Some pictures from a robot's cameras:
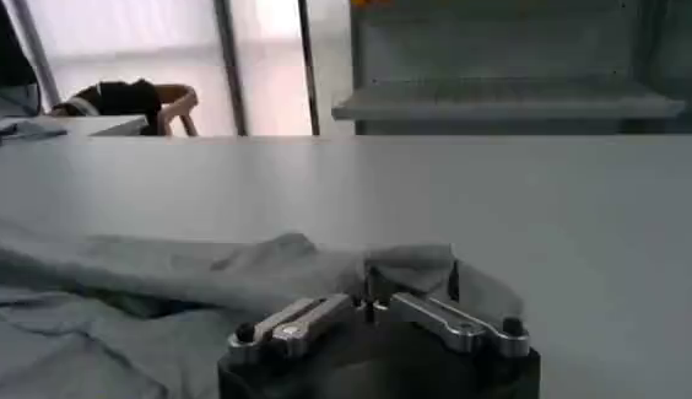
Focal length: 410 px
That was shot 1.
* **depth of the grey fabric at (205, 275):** 29 centimetres.
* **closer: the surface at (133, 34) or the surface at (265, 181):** The surface at (265, 181).
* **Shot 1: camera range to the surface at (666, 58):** 115 centimetres.
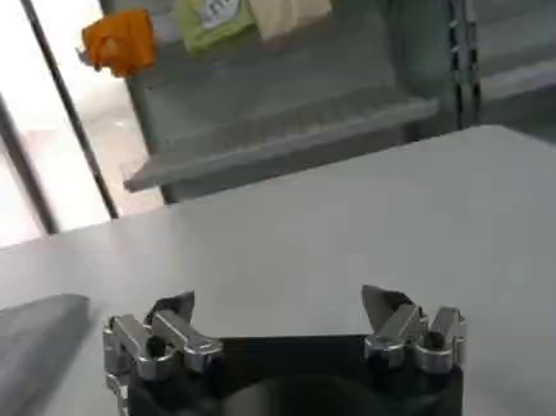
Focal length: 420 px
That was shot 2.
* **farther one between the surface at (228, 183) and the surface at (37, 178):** The surface at (37, 178).
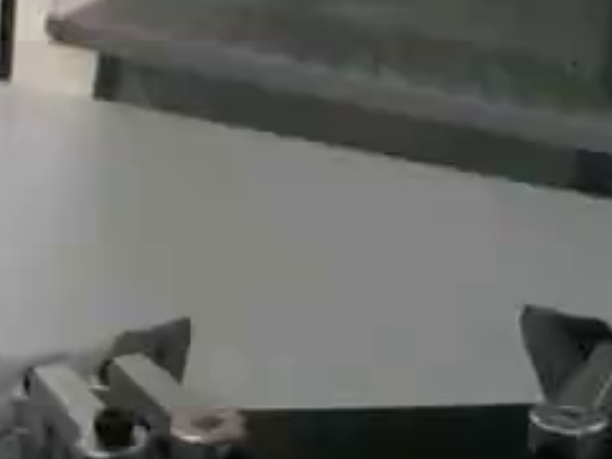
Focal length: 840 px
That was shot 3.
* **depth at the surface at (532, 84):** 133 centimetres.
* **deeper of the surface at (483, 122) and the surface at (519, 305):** The surface at (483, 122).
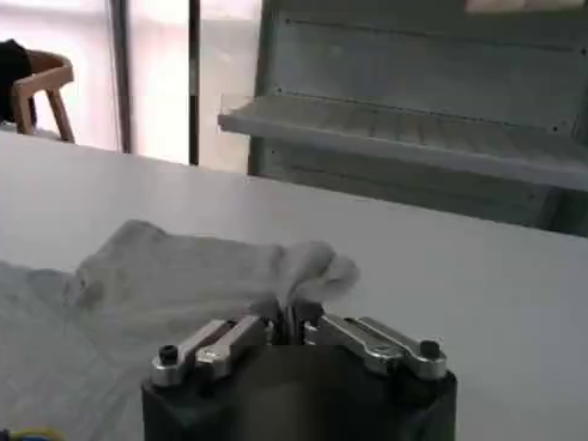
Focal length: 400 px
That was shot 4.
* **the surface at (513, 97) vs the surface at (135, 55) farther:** The surface at (135, 55).
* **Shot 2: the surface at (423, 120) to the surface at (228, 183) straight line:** 72 centimetres.
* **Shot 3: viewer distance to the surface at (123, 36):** 119 centimetres.
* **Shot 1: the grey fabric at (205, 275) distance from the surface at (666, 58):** 142 centimetres.
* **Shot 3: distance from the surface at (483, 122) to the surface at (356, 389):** 88 centimetres.
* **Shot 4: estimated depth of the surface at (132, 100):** 170 centimetres.
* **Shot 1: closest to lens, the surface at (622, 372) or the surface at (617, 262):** The surface at (622, 372).
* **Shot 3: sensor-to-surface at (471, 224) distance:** 58 centimetres.
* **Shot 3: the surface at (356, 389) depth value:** 37 centimetres.
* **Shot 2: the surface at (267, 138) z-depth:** 124 centimetres.
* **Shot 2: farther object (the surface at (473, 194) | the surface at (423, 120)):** The surface at (423, 120).
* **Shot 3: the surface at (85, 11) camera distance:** 125 centimetres.
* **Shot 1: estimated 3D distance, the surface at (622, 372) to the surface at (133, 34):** 242 centimetres.
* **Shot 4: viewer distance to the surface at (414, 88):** 114 centimetres.
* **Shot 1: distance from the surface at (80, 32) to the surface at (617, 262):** 264 centimetres.
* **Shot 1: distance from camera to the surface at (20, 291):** 32 centimetres.
